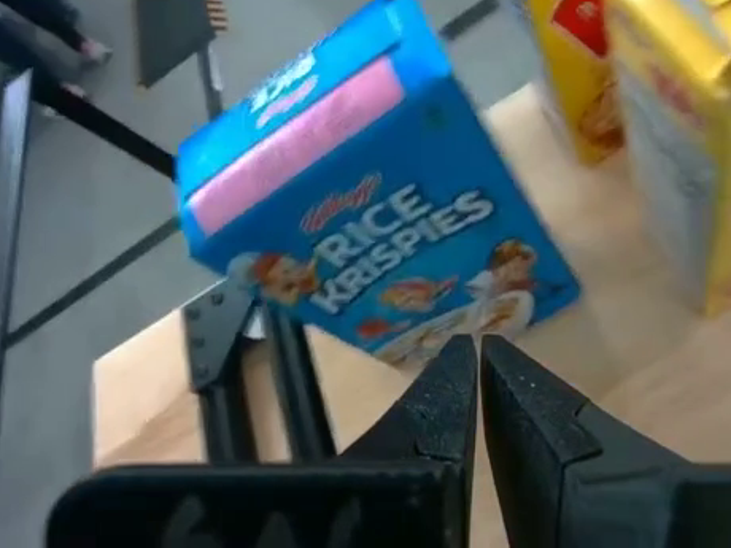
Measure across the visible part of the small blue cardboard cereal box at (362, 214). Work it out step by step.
True size ≈ 6.5 cm
Edge pixels: (248, 280), (490, 141)
Size in the image = √((490 - 248)² + (280 - 141)²) = 279 px
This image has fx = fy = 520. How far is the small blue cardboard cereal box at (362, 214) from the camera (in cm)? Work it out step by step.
Depth = focal length × true size / size in the image = 520 × 6.5 / 279 = 12.1 cm
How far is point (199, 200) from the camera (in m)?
0.110
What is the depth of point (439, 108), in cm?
10.1
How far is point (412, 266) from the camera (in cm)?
14.0
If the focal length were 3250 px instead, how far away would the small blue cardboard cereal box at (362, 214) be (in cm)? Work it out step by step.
Depth = focal length × true size / size in the image = 3250 × 6.5 / 279 = 75.7 cm
